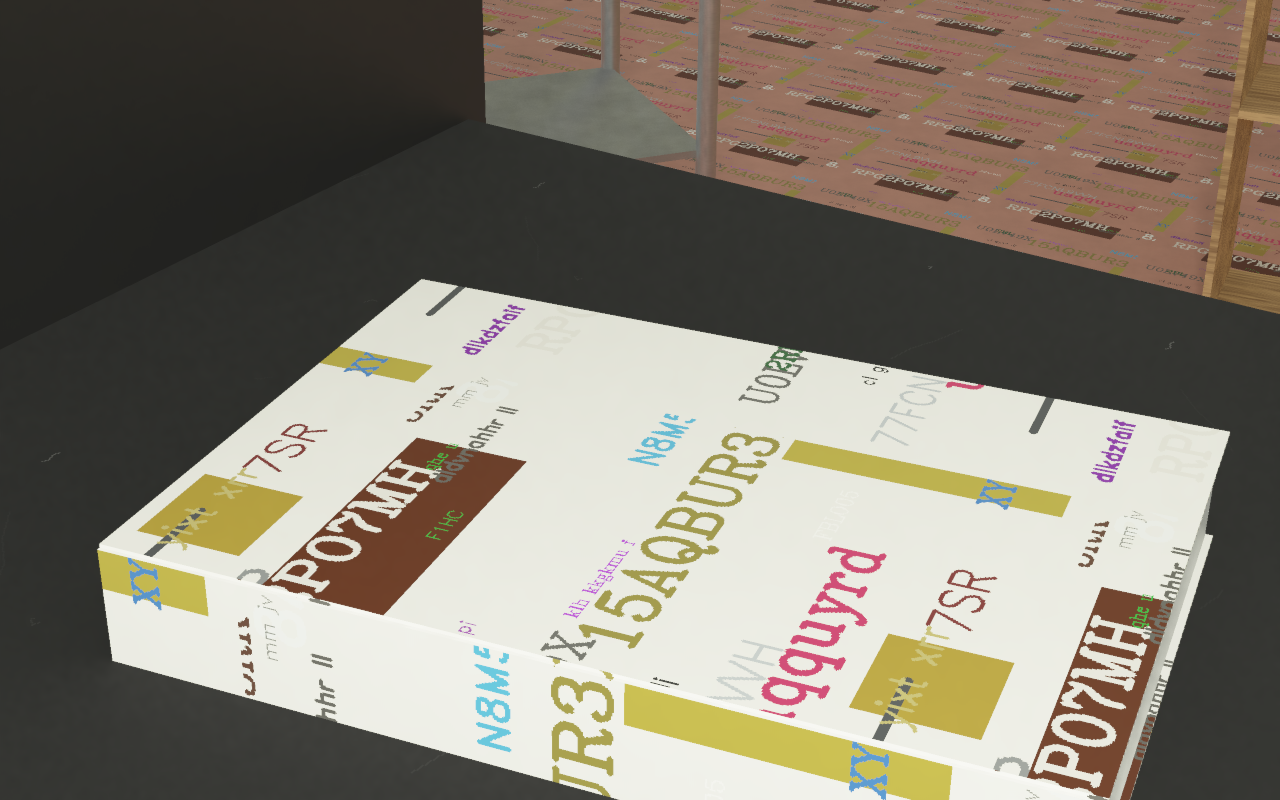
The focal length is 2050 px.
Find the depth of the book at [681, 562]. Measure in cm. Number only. 48.5
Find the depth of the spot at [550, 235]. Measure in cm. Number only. 73.8
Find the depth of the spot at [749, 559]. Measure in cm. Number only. 48.7
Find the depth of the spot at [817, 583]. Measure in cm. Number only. 47.8
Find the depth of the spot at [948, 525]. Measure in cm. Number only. 50.1
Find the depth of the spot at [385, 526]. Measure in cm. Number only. 49.9
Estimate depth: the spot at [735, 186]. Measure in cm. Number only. 78.0
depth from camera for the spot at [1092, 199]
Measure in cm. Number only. 274.6
